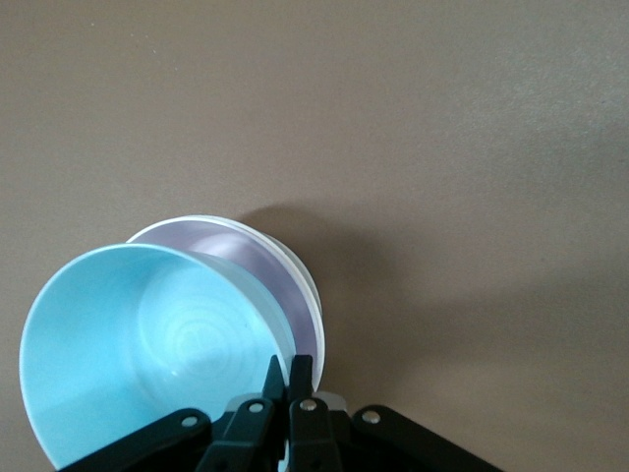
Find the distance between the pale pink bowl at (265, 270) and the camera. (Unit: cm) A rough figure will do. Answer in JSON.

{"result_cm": 20}

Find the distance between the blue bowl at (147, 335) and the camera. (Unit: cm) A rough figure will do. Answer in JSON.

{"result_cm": 18}

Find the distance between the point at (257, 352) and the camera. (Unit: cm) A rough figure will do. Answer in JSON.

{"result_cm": 18}

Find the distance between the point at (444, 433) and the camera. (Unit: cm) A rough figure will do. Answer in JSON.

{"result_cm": 21}

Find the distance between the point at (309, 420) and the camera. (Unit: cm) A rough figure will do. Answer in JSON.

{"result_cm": 11}

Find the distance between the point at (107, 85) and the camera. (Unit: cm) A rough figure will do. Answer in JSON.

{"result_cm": 24}

